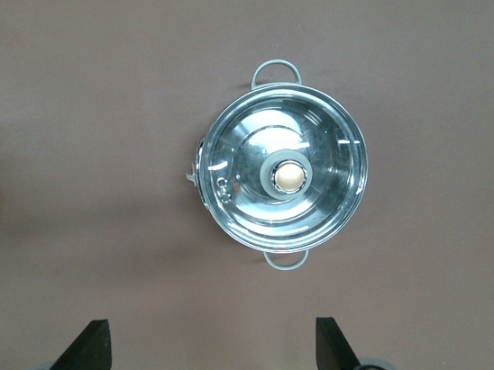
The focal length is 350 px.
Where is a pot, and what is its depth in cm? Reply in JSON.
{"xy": [284, 179], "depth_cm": 44.4}
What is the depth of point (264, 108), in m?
0.53
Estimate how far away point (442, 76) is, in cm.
60.1
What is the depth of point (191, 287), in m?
0.66
